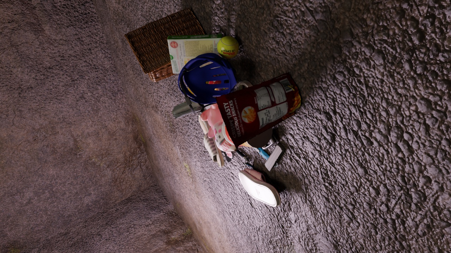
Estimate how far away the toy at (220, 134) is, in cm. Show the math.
Edge pixels: (209, 106), (231, 158)
Real size parallel to the image plane ≈ 21.2 cm
Apparent size = √((231 - 209)² + (158 - 106)²) = 56 px
Focal length ≈ 320 px
Depth = focal length · real size / apparent size = 320 · 21.2 / 56 = 121.1 cm
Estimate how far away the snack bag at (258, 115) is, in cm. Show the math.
Edge pixels: (224, 122), (300, 95)
Real size parallel to the image plane ≈ 20.0 cm
Apparent size = √((300 - 224)² + (122 - 95)²) = 81 px
Depth = focal length · real size / apparent size = 320 · 20.0 / 81 = 79.0 cm
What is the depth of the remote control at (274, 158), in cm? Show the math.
Edge pixels: (282, 145), (266, 169)
Real size parallel to the image plane ≈ 9.0 cm
Apparent size = √((282 - 266)² + (169 - 145)²) = 29 px
Depth = focal length · real size / apparent size = 320 · 9.0 / 29 = 99.3 cm
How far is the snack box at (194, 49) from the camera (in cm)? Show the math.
Edge pixels: (168, 36), (223, 35)
Real size parallel to the image plane ≈ 17.8 cm
Apparent size = √((223 - 168)² + (36 - 35)²) = 55 px
Depth = focal length · real size / apparent size = 320 · 17.8 / 55 = 103.6 cm
